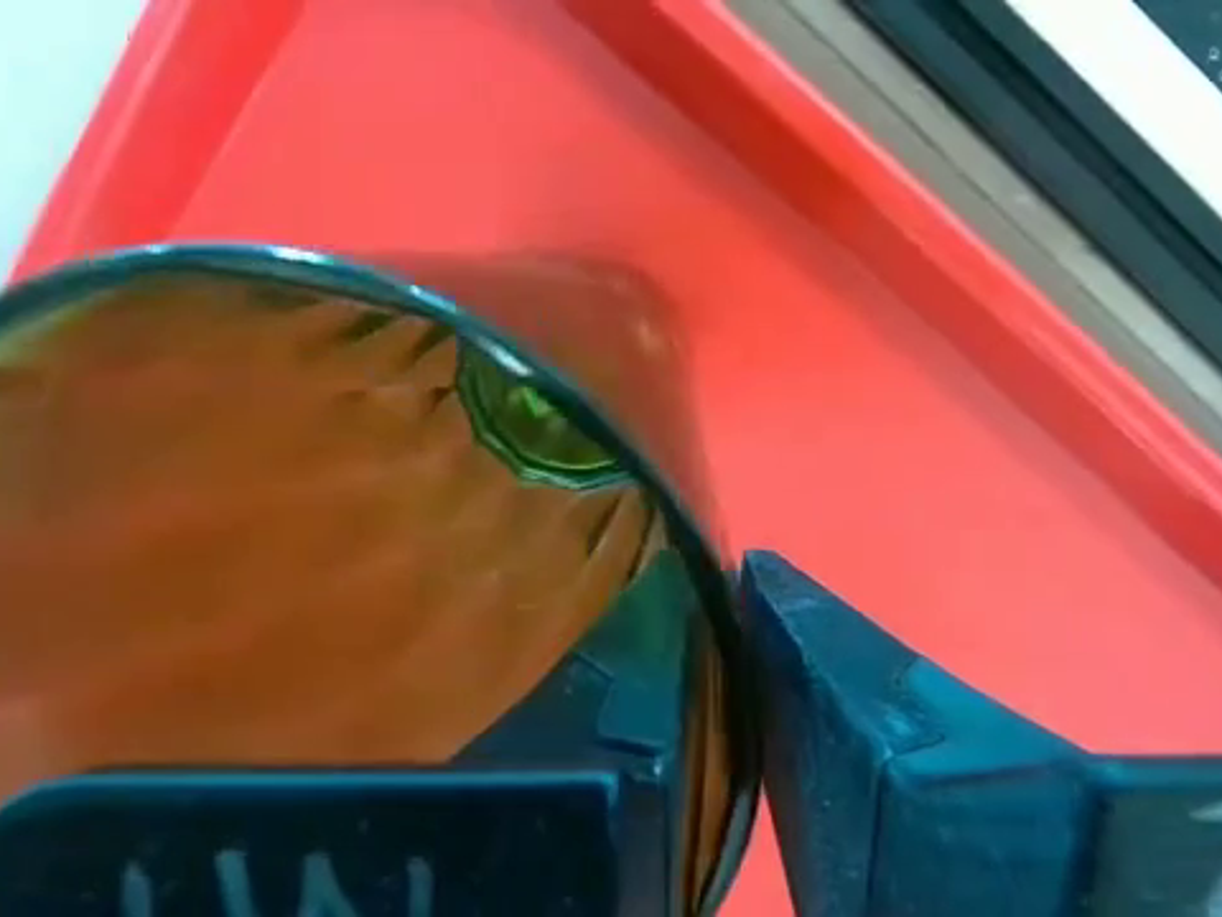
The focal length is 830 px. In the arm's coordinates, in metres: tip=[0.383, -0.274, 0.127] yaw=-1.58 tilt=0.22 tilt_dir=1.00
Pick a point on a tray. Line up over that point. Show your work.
Tray: pixel (950, 459)
Going straight down, the gripper lands at: (777, 415)
Error right in the picture ≈ 0.048 m
Error up in the picture ≈ -0.012 m
Picture right, in the arm's axes = (cos(yaw), sin(yaw)) = (cos(-1.58), sin(-1.58)) = (-0.009, -1.000)
Picture up, in the arm's axes = (-sin(yaw), cos(yaw)) = (1.000, -0.009)
Move = error right * picture right + error up * picture up = 0.048 * (-0.009, -1.000) + (-0.012) * (1.000, -0.009) = (-0.012, -0.048) m
New position = tip + move = (0.383, -0.274) + (-0.012, -0.048) = (0.371, -0.322) m
Length of the move = sqrt((-0.012)^2 + (-0.048)^2) = 0.049 m
Lined up before the move (within 0.02 m)? 0.049 >= 0.02, so no
